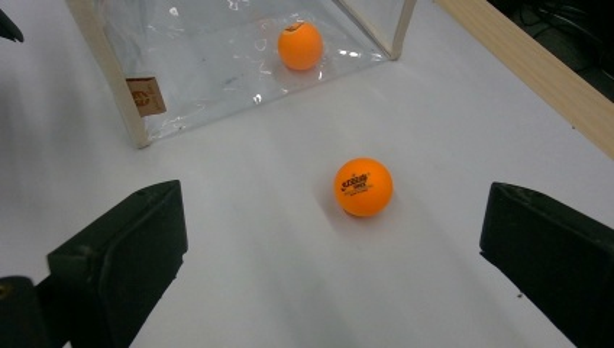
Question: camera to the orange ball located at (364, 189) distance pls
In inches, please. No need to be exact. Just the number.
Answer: 8

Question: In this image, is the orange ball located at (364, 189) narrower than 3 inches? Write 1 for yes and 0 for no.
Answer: 1

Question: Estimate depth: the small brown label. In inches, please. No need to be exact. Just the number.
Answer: 8

